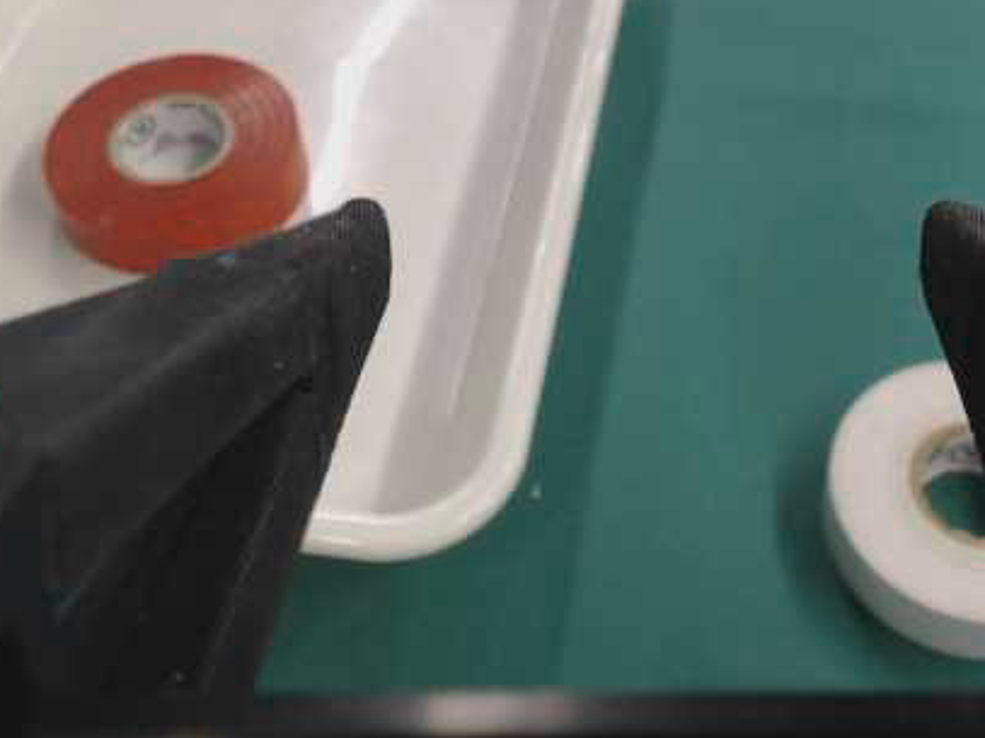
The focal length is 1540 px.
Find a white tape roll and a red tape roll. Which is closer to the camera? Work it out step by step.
White tape roll: pixel (942, 581), depth ≈ 36.9 cm
Red tape roll: pixel (173, 158), depth ≈ 45.2 cm
Depths: 36.9 < 45.2
Closer: white tape roll
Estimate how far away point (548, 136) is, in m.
0.46
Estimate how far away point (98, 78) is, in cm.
50.1
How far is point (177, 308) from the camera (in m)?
0.12
